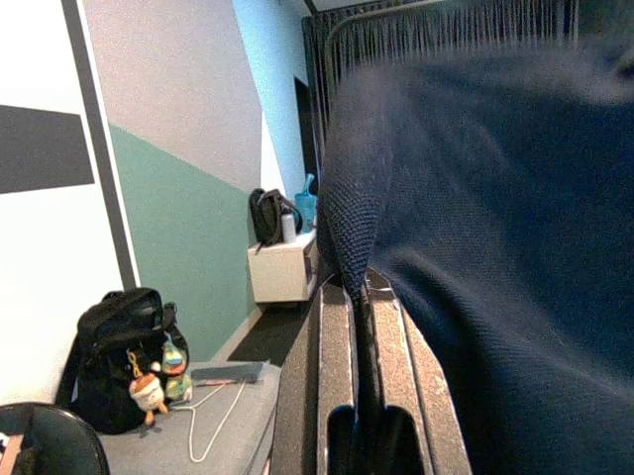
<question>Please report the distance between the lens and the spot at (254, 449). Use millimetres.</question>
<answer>906 millimeters</answer>
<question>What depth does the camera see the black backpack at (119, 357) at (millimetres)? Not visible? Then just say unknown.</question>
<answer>949 millimeters</answer>
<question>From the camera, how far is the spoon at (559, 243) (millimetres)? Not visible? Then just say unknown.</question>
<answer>unknown</answer>
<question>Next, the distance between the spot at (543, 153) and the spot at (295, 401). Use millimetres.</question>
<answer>120 millimeters</answer>
